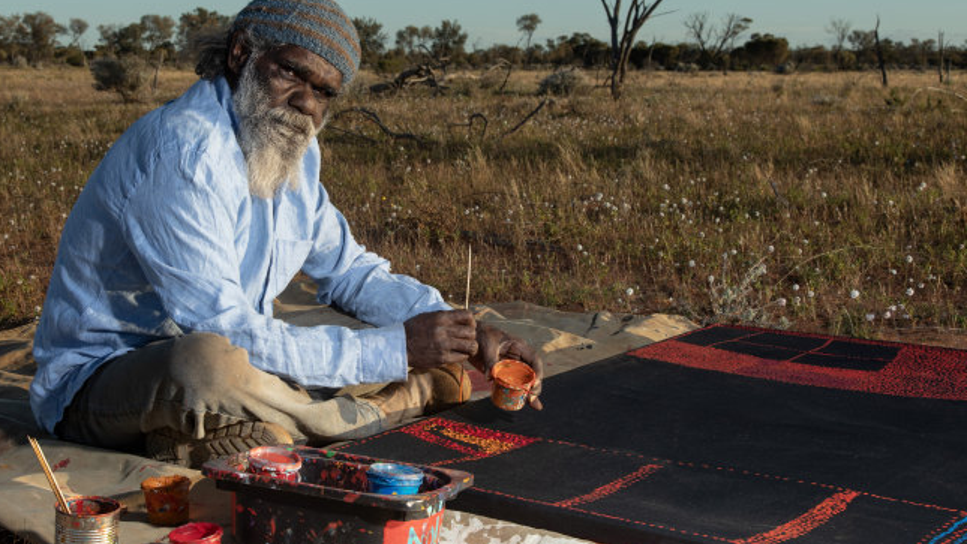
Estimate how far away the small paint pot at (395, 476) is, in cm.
268.4
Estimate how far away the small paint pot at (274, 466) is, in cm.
273.8
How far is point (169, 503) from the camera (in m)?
2.879
